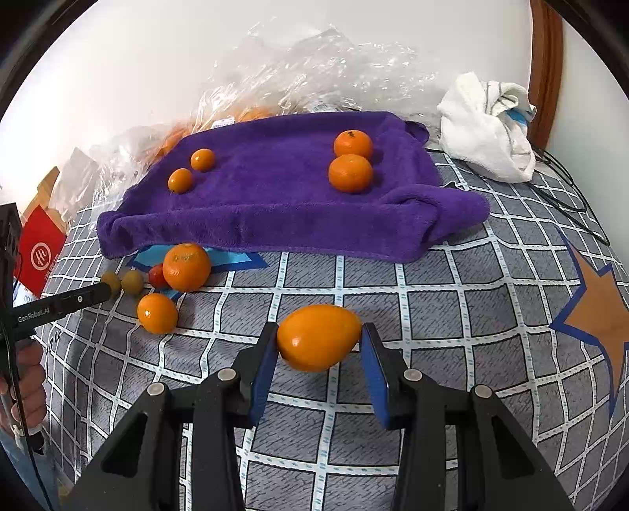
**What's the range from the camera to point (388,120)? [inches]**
Approximately 10.1 in.

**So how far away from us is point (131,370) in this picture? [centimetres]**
Approximately 13.8 cm.

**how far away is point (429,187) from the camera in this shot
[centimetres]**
Approximately 15.2 cm.

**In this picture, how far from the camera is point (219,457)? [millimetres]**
Approximately 42 mm.

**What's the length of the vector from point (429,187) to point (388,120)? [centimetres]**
Approximately 16.6 cm.

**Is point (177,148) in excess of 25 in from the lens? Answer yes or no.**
No.

